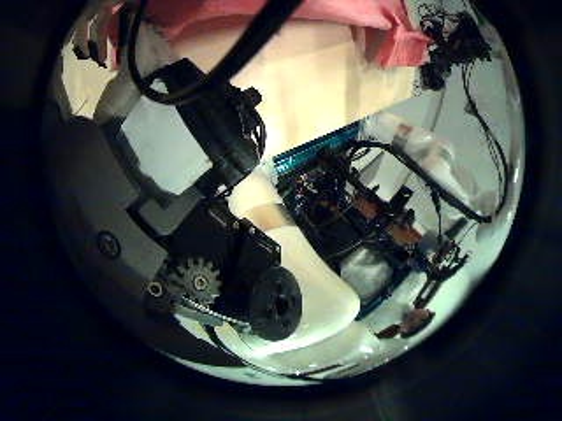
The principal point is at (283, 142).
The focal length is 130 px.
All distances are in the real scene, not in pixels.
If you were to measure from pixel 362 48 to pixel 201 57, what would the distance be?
0.984ft

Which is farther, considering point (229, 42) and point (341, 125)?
point (341, 125)

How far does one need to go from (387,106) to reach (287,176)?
0.417 meters

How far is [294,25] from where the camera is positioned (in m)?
0.150

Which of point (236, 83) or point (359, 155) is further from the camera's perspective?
point (359, 155)

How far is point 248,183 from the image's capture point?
22.0 cm

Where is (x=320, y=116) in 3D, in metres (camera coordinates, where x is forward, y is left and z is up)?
(0.256, -0.074, 0.051)

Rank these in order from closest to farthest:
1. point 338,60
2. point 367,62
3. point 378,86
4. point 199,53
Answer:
point 199,53
point 338,60
point 367,62
point 378,86

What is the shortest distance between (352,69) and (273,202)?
296 mm

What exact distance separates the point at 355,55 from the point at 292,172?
1.093 ft

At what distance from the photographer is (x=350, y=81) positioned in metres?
0.248

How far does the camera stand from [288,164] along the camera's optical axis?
34.9 cm

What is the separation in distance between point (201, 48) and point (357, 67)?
28.7 cm

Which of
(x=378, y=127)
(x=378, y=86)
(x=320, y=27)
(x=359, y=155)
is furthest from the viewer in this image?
(x=359, y=155)

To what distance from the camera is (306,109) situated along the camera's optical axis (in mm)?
233

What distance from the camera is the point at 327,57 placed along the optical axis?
198 mm

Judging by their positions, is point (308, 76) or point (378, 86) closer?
point (308, 76)

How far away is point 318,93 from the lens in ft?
0.747

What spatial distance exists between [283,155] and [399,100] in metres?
0.531

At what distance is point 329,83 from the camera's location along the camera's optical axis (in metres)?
0.227

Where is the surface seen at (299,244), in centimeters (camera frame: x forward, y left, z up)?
(14.6, -2.1, -13.4)

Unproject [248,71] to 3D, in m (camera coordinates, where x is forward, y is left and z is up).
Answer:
(0.159, 0.045, 0.094)

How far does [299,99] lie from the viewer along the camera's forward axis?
215 mm
